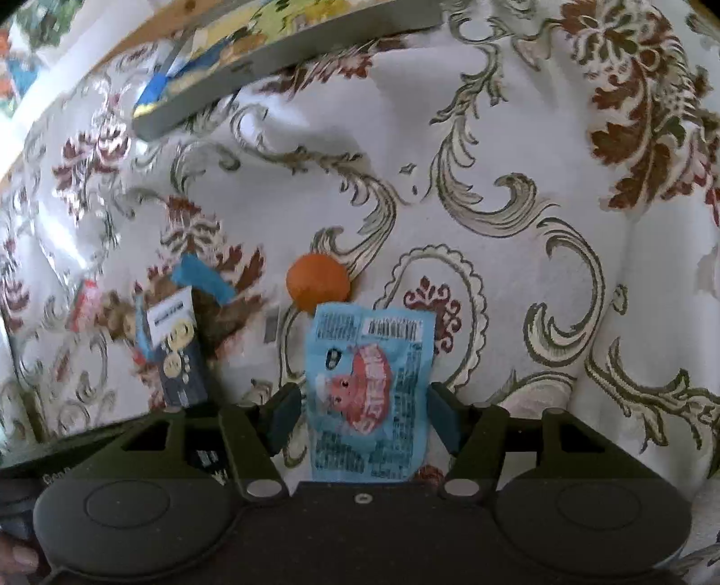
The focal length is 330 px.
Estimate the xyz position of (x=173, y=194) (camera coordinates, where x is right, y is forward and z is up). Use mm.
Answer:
(-164, 245, 100)

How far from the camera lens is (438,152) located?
20.7cm

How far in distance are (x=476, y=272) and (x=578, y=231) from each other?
2.45 inches

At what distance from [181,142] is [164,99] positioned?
15.0cm

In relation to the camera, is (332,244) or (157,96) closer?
(332,244)

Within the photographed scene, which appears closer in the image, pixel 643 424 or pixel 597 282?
pixel 643 424

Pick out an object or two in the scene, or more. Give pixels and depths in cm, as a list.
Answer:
- stick packet (178, 356): 19.4 cm
- grey tray (279, 54): 22.7 cm
- orange ball (318, 282): 18.9 cm

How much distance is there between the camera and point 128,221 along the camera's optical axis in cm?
27.7

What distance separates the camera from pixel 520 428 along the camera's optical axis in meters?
0.082

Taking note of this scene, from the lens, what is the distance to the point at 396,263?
192 mm

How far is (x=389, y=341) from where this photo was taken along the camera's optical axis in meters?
0.146

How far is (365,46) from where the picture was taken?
21.5 cm

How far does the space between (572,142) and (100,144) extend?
0.502m

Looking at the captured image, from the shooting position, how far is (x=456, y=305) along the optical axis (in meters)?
0.167

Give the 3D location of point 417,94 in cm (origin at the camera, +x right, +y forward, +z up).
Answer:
(3.6, 19.1, 14.5)

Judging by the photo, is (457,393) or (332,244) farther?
(332,244)

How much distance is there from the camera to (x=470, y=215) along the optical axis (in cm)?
18.4

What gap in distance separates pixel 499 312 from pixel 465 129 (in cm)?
12.8
